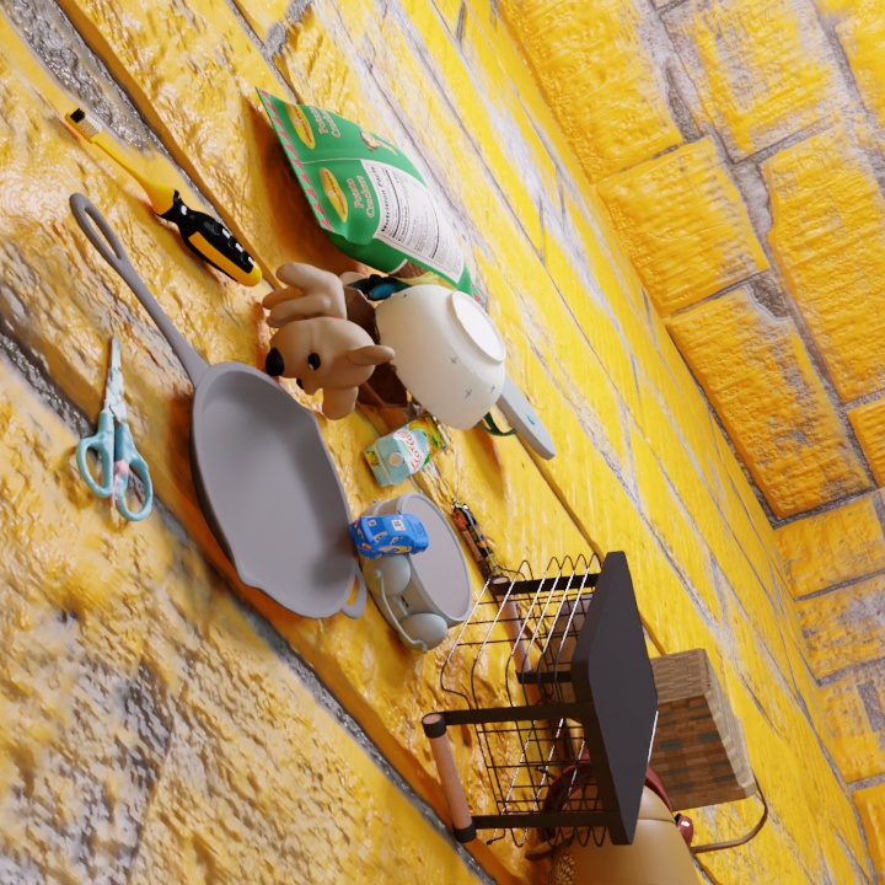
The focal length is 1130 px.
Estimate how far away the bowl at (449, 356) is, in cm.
110.0
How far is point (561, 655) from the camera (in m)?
1.128
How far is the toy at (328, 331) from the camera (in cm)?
91.5
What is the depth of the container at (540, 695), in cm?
93.2
